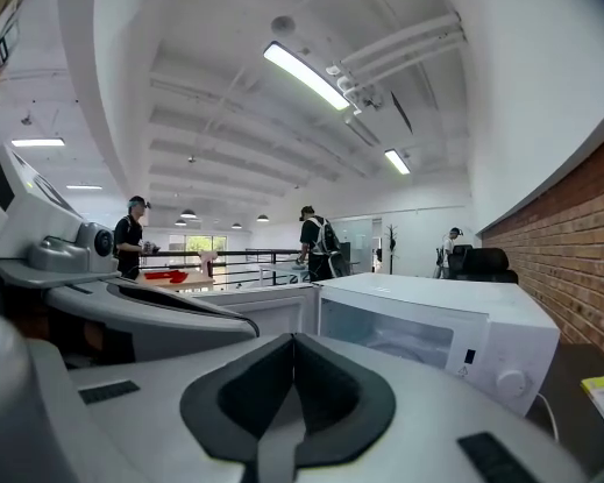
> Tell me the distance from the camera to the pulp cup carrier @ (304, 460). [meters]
can't see any pulp cup carrier
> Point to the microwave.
(442, 325)
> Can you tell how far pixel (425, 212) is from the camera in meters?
3.89
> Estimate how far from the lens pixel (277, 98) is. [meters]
2.35
